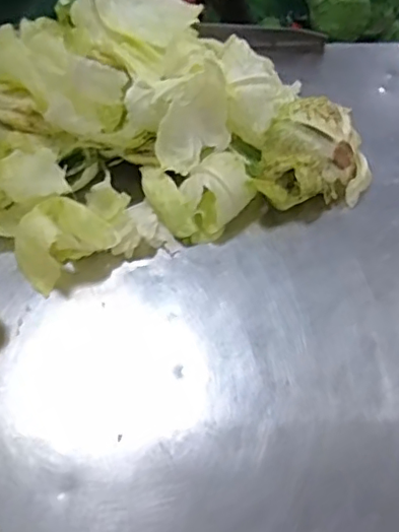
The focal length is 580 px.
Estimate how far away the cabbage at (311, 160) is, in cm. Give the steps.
Endpoints: (251, 171), (370, 171)
Real span ≈ 16.0 cm
Apparent span = 370 − 251 = 119 px
Distance from the camera = focal length × real span ÷ apparent span = 580 × 16.0 ÷ 119 = 78.0 cm
